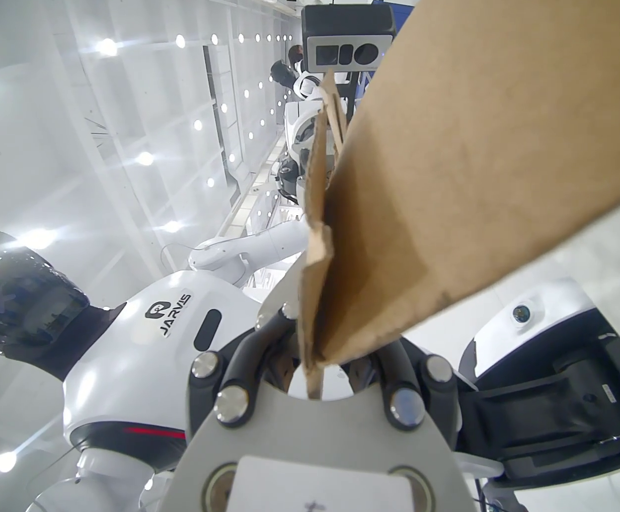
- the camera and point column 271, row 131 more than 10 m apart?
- no
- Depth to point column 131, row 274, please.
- 3.73 m
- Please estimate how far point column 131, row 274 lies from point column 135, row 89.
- 2.76 m
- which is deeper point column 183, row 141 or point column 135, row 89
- point column 183, row 141
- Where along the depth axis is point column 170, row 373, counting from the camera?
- 0.31 m
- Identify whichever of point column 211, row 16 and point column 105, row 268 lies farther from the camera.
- point column 211, row 16
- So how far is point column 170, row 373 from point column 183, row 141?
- 4.97 m
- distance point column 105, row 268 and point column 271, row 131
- 5.02 m
